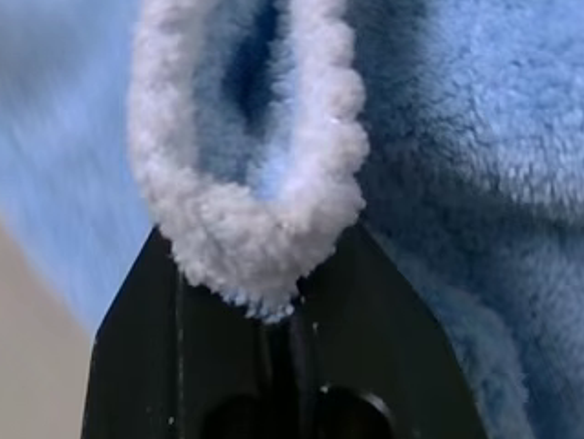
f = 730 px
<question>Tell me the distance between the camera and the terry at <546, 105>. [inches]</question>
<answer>3.1in</answer>
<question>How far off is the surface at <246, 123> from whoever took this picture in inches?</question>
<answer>2.9in</answer>
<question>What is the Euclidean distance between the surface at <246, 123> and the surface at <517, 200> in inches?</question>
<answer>1.2in</answer>
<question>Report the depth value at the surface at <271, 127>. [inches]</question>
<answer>2.9in</answer>
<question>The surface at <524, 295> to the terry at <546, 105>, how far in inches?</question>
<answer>0.9in</answer>
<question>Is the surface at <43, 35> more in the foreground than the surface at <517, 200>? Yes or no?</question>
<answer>no</answer>
